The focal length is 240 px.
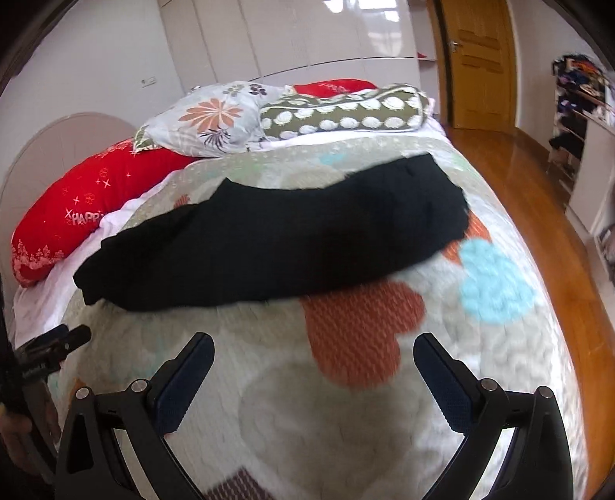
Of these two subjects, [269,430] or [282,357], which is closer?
[269,430]

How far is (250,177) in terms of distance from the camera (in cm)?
41.2

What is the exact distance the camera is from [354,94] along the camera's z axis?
548 mm

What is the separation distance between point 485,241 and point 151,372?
0.345m

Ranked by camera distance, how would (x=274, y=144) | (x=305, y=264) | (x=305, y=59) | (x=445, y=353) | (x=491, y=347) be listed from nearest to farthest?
(x=445, y=353) → (x=491, y=347) → (x=305, y=264) → (x=274, y=144) → (x=305, y=59)

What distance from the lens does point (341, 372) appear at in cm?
14.3

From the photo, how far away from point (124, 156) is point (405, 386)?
87.2 cm

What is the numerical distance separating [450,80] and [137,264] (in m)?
2.756

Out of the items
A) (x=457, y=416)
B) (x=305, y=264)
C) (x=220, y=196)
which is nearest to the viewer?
(x=457, y=416)

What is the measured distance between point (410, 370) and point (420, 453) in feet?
0.190

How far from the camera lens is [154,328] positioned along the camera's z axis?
0.212 meters

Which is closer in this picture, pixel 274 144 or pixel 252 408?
pixel 252 408

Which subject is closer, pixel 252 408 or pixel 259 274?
pixel 252 408

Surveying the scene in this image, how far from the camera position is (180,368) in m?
0.073

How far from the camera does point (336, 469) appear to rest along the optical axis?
9.7cm

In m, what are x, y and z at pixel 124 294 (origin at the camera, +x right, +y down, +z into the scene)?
(-0.234, 0.053, 0.237)

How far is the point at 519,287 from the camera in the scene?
14.8 cm

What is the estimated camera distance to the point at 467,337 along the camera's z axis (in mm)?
136

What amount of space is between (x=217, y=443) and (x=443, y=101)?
9.344 feet

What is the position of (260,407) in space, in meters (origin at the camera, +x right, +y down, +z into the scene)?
(-0.033, 0.108, 0.137)

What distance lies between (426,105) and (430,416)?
0.562 m

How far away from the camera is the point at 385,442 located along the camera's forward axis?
0.103 meters

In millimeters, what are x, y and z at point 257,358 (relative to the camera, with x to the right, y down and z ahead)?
(-38, 82, 166)
